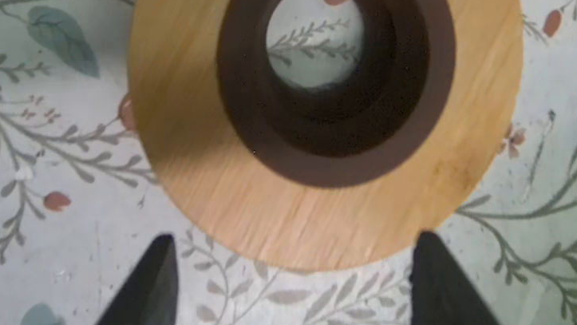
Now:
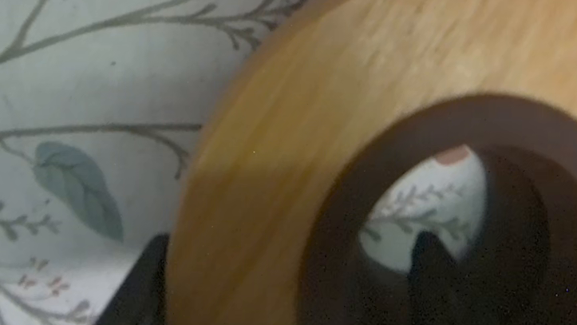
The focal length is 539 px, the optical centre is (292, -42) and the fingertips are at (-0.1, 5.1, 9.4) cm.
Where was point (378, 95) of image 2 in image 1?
out of view
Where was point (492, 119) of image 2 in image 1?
out of view
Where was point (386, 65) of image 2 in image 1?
out of view
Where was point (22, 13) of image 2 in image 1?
out of view
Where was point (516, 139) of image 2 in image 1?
out of view
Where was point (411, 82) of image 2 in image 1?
out of view
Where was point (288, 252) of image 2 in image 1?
[208, 40]
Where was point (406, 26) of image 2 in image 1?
out of view
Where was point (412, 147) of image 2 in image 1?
out of view
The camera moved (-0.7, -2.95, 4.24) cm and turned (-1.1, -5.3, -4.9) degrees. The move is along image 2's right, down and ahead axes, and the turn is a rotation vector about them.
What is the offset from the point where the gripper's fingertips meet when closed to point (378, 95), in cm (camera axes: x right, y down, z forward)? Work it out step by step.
Match in image 1: out of view, so can't triangulate
Depth ≈ 8.2 cm
Right of the camera ≈ 1.3 cm
Down from the camera ≈ 1.9 cm
Offset = (right, down, depth) − fingertips = (1.3, 1.9, 8.2) − (-0.1, 5.1, 9.4) = (1.4, -3.2, -1.2) cm
Between the fingers? no
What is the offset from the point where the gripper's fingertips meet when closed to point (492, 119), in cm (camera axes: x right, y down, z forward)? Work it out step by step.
Match in image 1: out of view, so can't triangulate
Depth ≈ 8.4 cm
Right of the camera ≈ 3.1 cm
Down from the camera ≈ 2.3 cm
Offset = (right, down, depth) − fingertips = (3.1, 2.3, 8.4) − (-0.1, 5.1, 9.4) = (3.2, -2.8, -1.0) cm
Between the fingers? no
